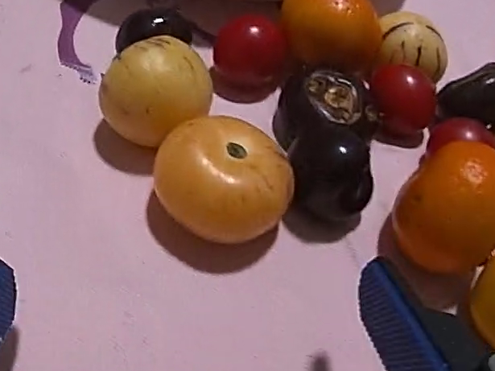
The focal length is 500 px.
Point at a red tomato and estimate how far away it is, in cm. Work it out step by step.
Position in the image: (249, 55)
Edge pixels: (212, 51), (287, 51)
Apparent size = 287 - 212 = 75 px
Physical size ~ 3.1 cm
Distance from the camera = focal length * physical size / apparent size = 500 * 3.1 / 75 = 20.7 cm
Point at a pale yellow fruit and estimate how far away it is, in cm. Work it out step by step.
Position in the image: (154, 85)
Edge pixels: (105, 120), (200, 58)
Apparent size = sqrt((200 - 105)**2 + (120 - 58)**2) = 113 px
Physical size ~ 3.9 cm
Distance from the camera = focal length * physical size / apparent size = 500 * 3.9 / 113 = 17.3 cm
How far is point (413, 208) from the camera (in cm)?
14.1
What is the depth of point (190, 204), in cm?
14.4
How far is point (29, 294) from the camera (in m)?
0.14
